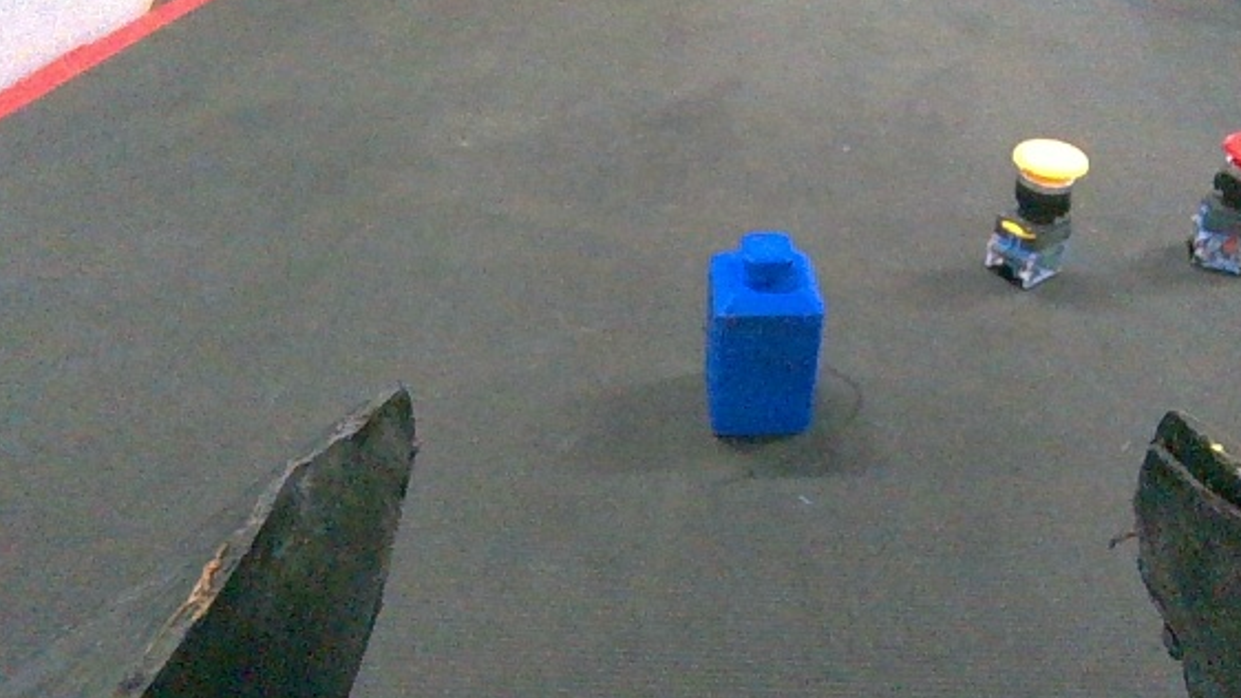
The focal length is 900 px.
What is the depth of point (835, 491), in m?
0.382
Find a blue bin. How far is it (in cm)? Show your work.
Pixel: (762, 288)
Opposite edges: (765, 233), (765, 434)
Span in pixels = 434 − 233 = 201 px
Actual span ≈ 9.2 cm
Depth = focal length × actual span / span in pixels = 900 × 9.2 / 201 = 41.2 cm
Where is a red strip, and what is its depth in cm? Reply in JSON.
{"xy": [80, 58], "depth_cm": 83.0}
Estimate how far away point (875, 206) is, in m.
0.601
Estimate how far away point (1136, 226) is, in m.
0.581
